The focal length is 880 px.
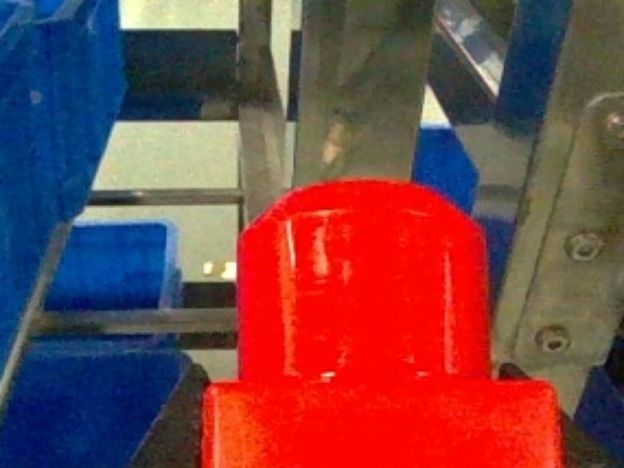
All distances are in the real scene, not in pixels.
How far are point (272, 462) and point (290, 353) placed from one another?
0.036ft

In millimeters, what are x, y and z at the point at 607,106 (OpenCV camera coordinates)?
(99, -43, 305)

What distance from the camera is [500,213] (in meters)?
0.352

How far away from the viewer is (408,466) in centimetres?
7.4

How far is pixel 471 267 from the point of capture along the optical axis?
8.6cm

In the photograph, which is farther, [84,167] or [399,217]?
[84,167]

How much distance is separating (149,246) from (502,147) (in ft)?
2.956

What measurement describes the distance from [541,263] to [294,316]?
27.9 centimetres

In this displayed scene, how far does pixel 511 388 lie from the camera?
78 millimetres

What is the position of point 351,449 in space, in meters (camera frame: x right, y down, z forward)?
(0.003, 0.018, 0.075)

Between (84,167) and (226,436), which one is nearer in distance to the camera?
(226,436)

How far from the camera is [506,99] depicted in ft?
1.116

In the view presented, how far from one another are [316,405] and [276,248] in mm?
17

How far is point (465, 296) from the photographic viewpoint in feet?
0.276

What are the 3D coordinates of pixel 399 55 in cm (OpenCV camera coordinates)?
(2.6, -5.3, 26.6)

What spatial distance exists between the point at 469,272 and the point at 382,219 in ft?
0.034

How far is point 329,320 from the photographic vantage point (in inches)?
3.16

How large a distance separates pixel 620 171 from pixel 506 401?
0.864ft

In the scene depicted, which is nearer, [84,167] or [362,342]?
[362,342]

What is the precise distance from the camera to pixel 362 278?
81mm

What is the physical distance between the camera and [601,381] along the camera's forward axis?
40.8 cm
